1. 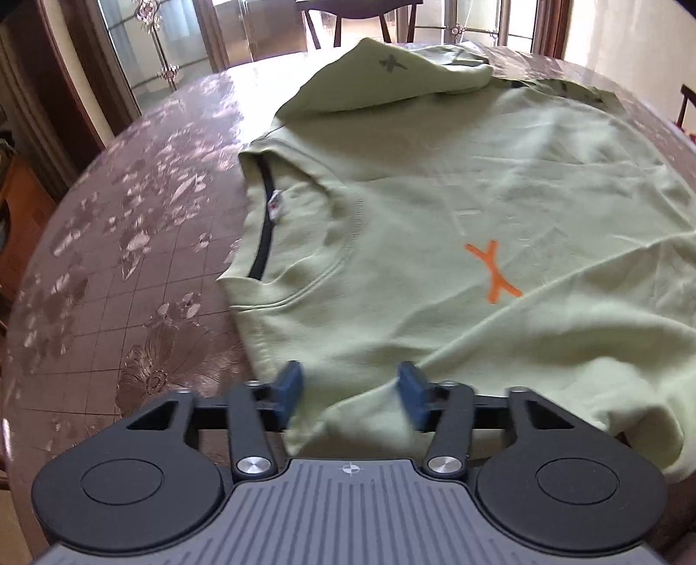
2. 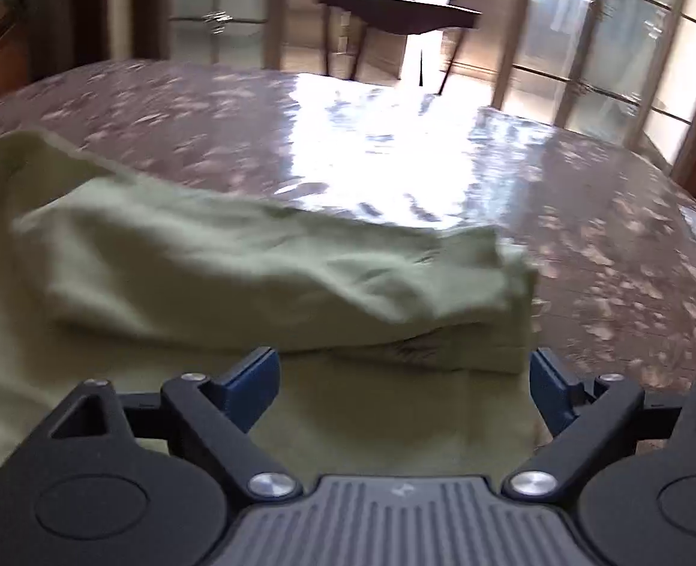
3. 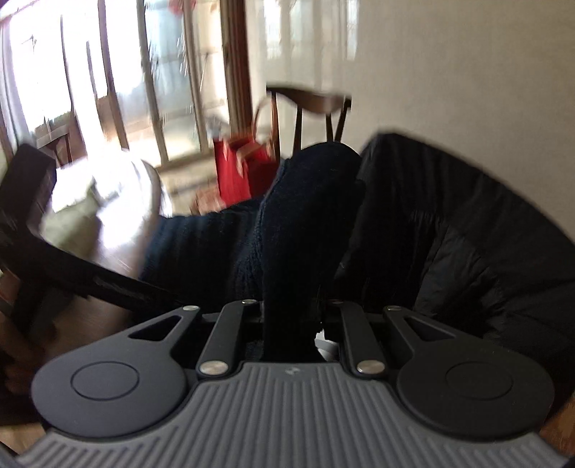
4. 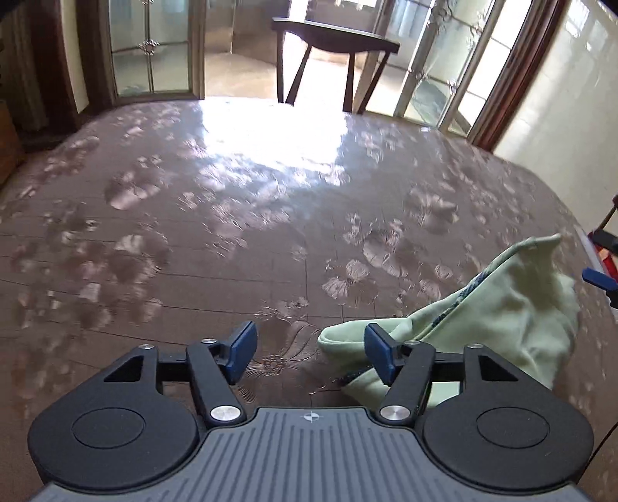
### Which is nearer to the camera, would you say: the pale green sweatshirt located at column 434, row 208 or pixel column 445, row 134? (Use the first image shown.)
pale green sweatshirt located at column 434, row 208

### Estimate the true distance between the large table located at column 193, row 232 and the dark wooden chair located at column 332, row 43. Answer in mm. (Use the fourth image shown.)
988

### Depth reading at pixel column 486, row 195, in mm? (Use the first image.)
243

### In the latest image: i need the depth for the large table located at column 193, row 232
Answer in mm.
289

